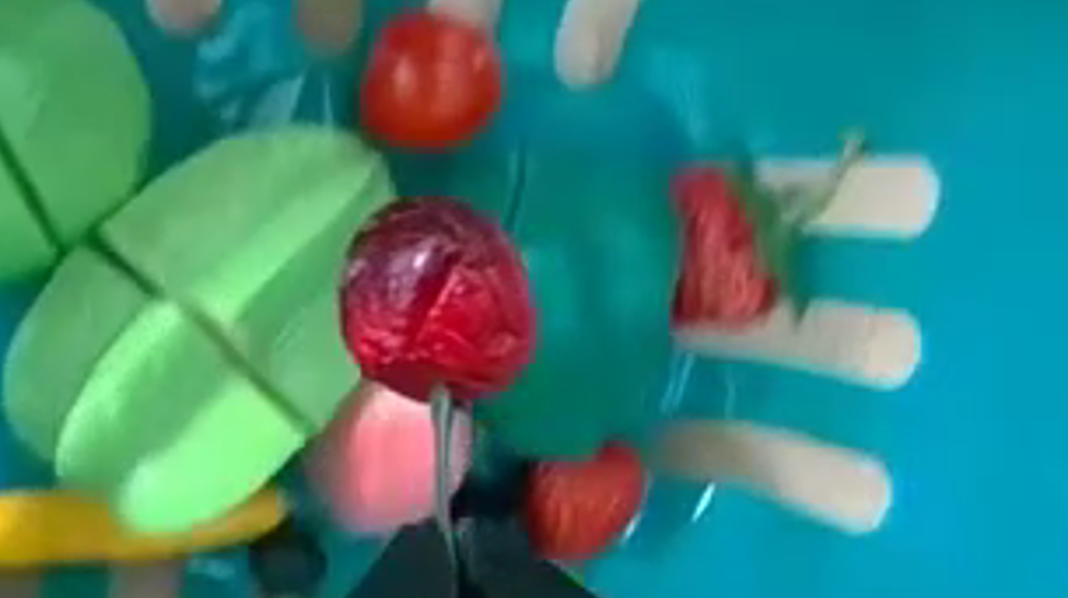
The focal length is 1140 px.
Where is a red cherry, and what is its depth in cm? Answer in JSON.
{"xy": [435, 64], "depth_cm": 20.0}
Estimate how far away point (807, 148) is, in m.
0.212
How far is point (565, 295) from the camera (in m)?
0.191
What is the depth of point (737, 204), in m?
0.207
